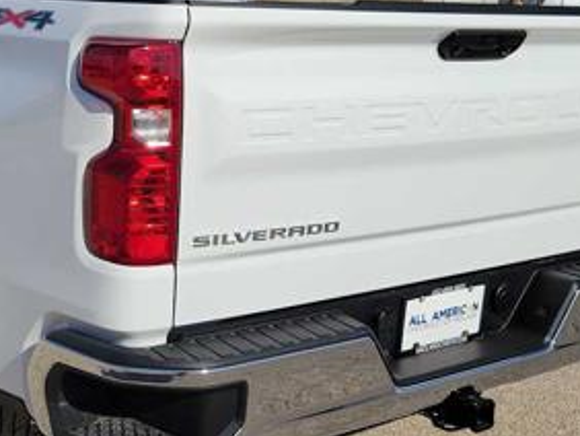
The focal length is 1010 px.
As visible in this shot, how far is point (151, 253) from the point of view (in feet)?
7.33

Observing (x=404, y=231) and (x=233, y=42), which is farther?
(x=404, y=231)

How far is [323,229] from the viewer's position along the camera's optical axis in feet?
8.33

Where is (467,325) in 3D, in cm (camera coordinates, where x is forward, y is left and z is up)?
(302, -51, -31)

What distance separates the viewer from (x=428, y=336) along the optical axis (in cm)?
289

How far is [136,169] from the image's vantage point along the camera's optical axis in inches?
86.1

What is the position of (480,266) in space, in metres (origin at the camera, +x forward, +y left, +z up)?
(2.99, -0.55, -0.14)

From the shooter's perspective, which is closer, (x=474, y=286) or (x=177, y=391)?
(x=177, y=391)

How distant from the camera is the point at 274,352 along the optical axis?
7.66 ft

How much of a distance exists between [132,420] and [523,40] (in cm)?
152

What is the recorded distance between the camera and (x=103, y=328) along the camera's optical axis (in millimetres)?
2250

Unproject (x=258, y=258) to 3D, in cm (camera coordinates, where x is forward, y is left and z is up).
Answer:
(241, 8, -9)

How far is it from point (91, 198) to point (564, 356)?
1627 millimetres

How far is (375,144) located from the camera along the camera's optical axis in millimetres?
2589

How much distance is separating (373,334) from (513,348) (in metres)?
0.62

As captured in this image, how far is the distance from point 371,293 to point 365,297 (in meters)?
0.02

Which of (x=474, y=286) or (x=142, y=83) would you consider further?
(x=474, y=286)

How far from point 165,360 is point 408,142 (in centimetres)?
89

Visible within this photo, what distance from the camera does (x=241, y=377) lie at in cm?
227

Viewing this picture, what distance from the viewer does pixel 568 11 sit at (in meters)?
3.08

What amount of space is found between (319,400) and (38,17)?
3.73 feet
